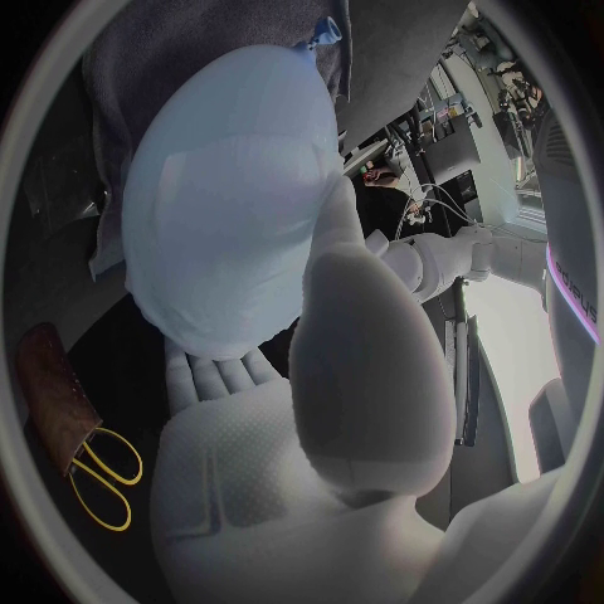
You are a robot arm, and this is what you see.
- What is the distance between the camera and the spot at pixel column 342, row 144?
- 38.2 cm
